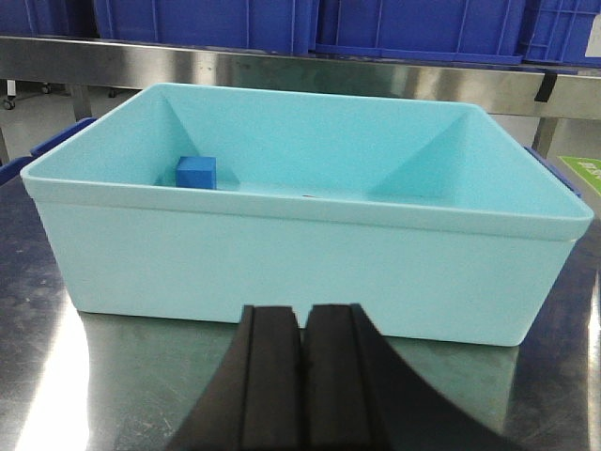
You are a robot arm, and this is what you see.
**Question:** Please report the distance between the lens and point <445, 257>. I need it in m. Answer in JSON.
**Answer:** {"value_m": 0.270}

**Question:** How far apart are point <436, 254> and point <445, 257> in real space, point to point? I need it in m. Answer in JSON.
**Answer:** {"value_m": 0.006}

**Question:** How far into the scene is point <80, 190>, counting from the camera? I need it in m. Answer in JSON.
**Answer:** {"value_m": 0.260}

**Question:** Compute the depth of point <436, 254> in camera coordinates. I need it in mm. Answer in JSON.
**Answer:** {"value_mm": 269}

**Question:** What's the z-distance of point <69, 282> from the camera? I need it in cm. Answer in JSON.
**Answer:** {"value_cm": 29.9}

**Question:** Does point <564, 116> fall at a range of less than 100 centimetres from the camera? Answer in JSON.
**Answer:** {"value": true}

